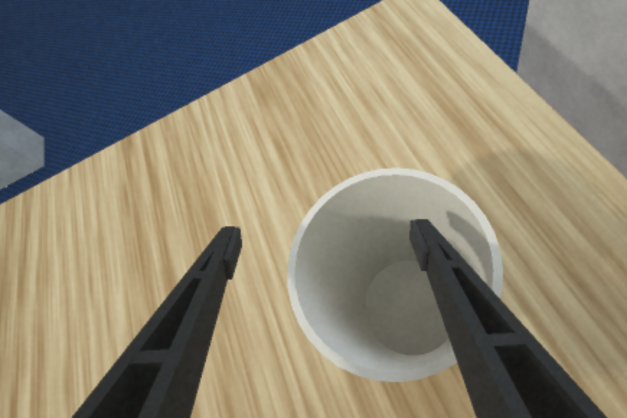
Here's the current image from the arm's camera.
The gap between the jaw tips and the cup seen at (x=379, y=273) is about 9 cm.
The left/right gap between the gripper fingers and point (x=526, y=87) measures 13 cm to the right.
Right now, point (x=539, y=219) is 13 cm from the gripper tips.
Point (x=526, y=87) is at a depth of 26 cm.
Getting the fingertips onto point (x=404, y=30) requires moving 7 cm to the right, 5 cm up and 20 cm forward.
